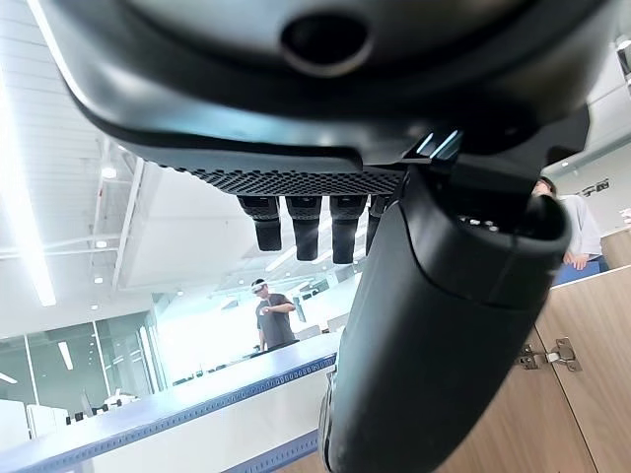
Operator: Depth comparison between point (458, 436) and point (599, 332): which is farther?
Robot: point (599, 332)
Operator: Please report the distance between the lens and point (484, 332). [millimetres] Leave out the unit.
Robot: 56
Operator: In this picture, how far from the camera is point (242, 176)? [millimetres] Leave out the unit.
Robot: 78
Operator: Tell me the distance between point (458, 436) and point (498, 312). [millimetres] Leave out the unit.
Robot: 35
